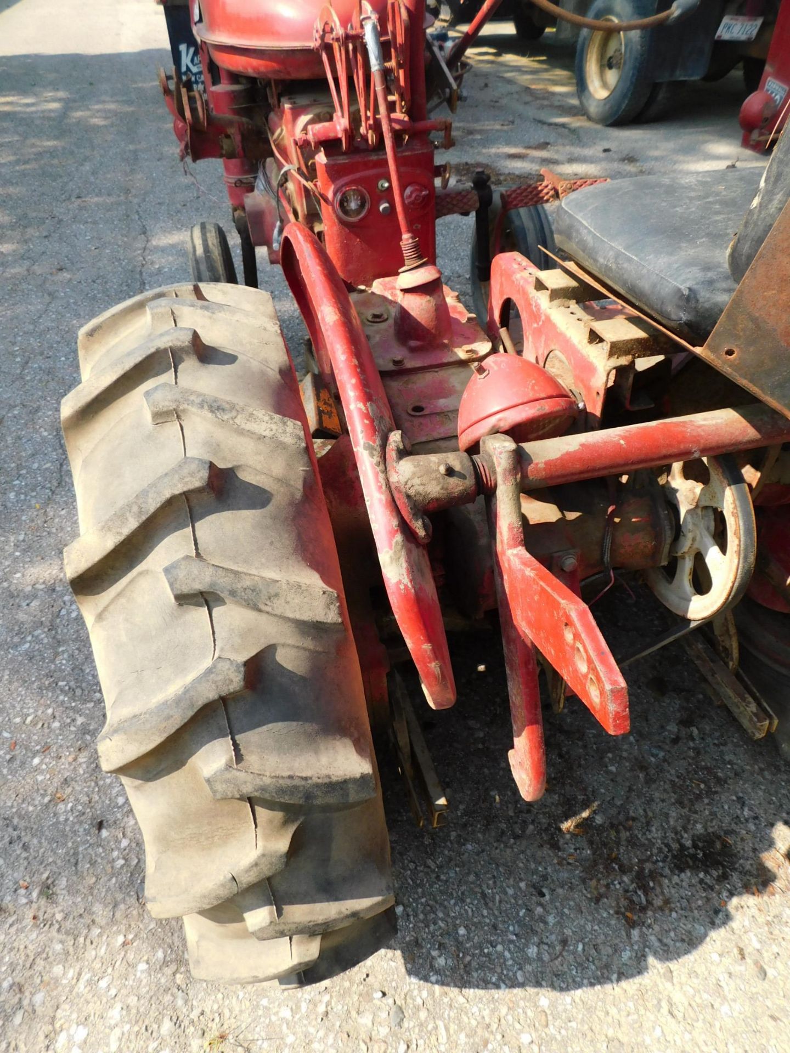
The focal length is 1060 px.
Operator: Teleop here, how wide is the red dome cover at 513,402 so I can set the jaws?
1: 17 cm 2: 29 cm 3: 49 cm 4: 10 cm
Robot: 1
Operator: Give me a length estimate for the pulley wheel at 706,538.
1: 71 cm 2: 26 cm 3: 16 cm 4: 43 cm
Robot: 2
